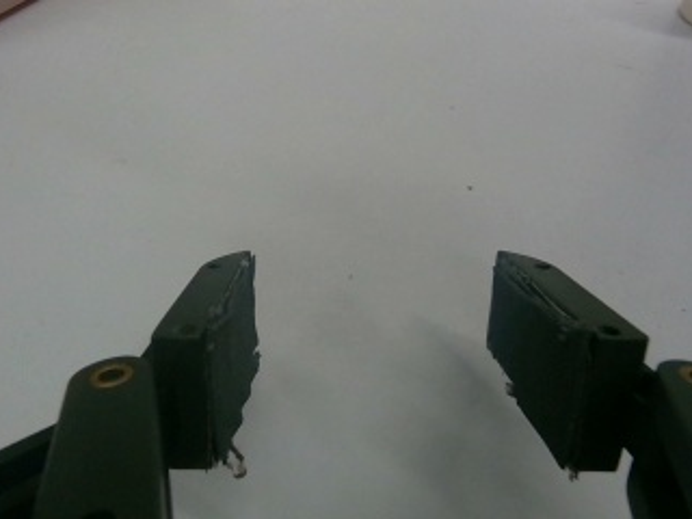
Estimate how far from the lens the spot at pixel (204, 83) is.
7.2 inches
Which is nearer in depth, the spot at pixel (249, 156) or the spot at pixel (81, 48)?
the spot at pixel (249, 156)
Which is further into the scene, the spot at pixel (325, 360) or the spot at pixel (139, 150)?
the spot at pixel (139, 150)
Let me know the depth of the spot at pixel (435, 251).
5.4 inches
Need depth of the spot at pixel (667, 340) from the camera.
4.8 inches
